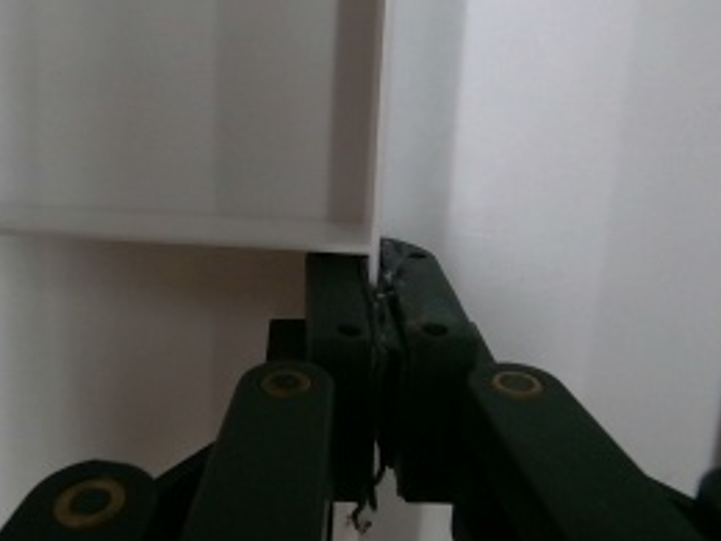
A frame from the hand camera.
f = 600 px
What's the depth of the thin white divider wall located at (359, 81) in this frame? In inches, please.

Around 6.2 inches.

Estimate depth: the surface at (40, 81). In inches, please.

Around 6.0 inches.

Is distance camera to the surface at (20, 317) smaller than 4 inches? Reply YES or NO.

NO.

